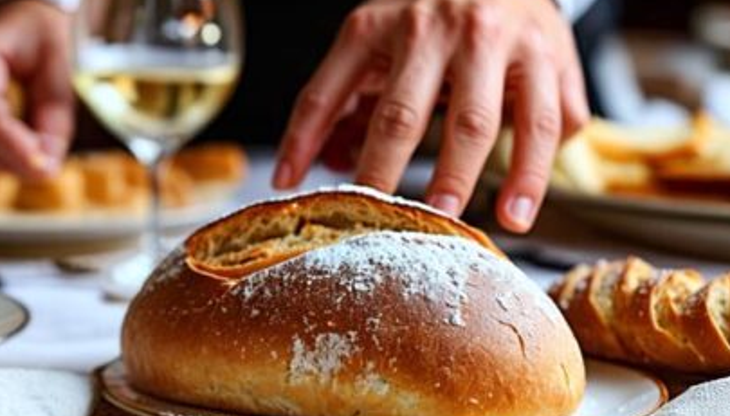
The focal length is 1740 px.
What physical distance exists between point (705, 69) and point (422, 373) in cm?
376

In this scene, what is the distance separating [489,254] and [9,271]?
0.80 m

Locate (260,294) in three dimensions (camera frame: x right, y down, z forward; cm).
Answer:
(-7, 6, 111)

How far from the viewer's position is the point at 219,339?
110 cm

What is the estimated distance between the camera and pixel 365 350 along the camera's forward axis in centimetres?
106

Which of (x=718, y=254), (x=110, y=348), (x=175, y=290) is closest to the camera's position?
(x=175, y=290)

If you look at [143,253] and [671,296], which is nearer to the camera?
[671,296]

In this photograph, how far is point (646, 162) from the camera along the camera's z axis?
6.69 feet

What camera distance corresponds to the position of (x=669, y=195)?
1.94 metres

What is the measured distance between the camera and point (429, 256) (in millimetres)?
1109

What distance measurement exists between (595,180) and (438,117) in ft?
0.67

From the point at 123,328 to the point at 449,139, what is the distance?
371mm

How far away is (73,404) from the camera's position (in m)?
1.13

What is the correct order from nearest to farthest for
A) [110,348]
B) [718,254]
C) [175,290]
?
[175,290], [110,348], [718,254]

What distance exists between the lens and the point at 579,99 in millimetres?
1695

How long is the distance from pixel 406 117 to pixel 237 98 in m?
1.55

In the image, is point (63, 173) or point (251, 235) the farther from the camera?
point (63, 173)

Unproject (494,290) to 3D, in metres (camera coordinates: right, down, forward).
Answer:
(0.08, 0.05, 1.10)

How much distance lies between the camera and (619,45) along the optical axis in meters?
5.55

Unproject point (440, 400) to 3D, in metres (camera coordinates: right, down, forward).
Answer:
(0.05, 0.11, 1.04)

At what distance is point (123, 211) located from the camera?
6.75 ft

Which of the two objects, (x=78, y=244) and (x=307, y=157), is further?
(x=78, y=244)

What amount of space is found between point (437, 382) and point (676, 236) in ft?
2.69
